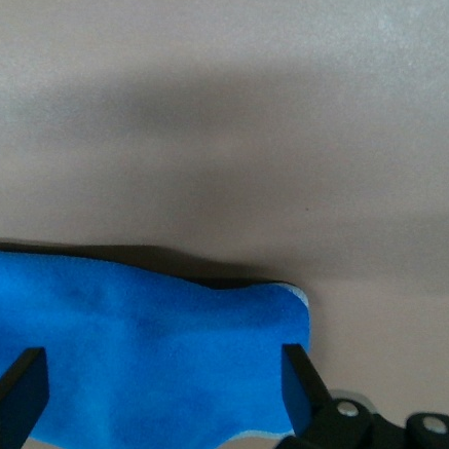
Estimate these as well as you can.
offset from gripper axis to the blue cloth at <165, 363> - 0.3 centimeters to the left, 3.3 centimeters down
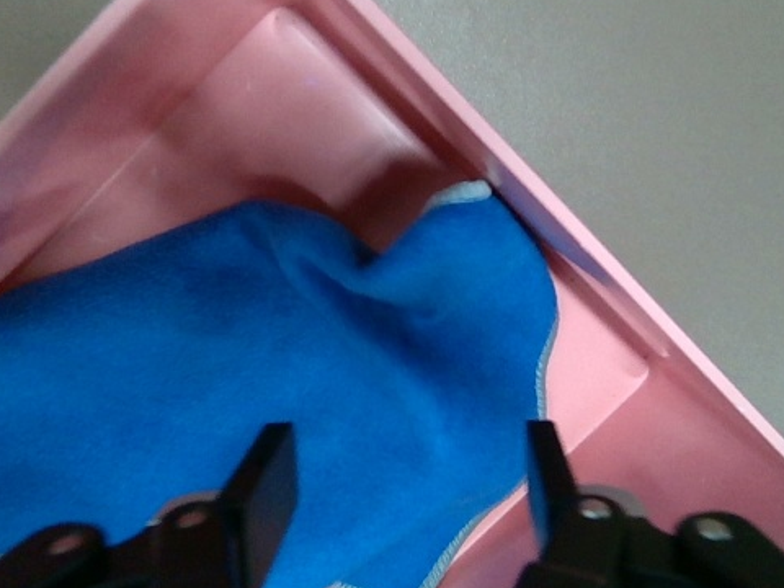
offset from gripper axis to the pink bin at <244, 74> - 6.3 centimeters to the left, 10.3 centimeters up
